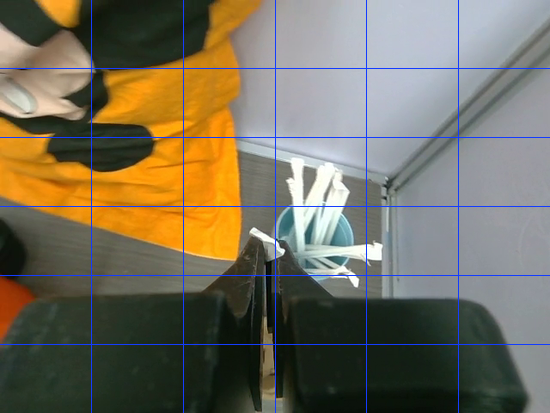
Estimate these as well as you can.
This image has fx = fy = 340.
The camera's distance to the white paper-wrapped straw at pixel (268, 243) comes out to 13.4 cm.
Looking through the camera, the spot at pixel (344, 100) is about 55.5 cm away.
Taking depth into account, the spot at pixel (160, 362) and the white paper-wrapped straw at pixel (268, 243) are 10.4 cm apart.
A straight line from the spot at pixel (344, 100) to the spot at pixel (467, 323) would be 56.2 cm long.
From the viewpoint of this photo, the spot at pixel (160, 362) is 3.0 cm away.
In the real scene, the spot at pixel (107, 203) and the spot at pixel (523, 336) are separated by 59.2 cm, point to point.
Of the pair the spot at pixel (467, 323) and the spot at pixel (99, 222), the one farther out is the spot at pixel (99, 222).
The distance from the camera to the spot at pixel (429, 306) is 3.4 cm.
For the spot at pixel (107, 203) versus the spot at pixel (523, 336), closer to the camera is the spot at pixel (523, 336).
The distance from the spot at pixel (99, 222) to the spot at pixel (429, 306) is 58.5 cm.
